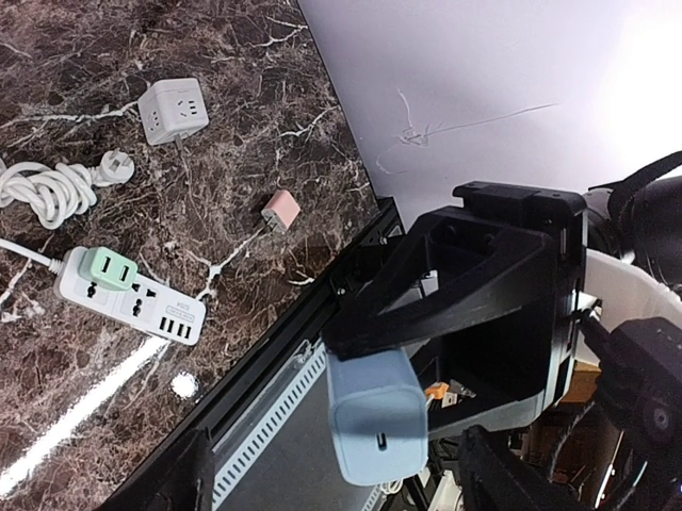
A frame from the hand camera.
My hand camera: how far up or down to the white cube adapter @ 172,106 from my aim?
In the wrist view, the vertical jog that puts the tool tip in line with the white cube adapter @ 172,106 is 94 mm up.
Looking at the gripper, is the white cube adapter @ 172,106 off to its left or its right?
For alignment with the white cube adapter @ 172,106, the direction of travel is left.
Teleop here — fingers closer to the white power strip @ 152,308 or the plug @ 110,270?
From the fingertips, the nearer of the white power strip @ 152,308 and the plug @ 110,270 is the plug.
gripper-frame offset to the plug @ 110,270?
Measured from the fingertips in the gripper's frame, the plug @ 110,270 lies 179 mm left, 26 mm down and 164 mm forward.
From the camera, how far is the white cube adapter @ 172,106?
In this image, the depth of the white cube adapter @ 172,106 is roughly 326 mm.
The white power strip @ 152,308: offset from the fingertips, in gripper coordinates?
The fingertips will meet the white power strip @ 152,308 after a gripper-frame move of 179 mm left, 91 mm down and 214 mm forward.
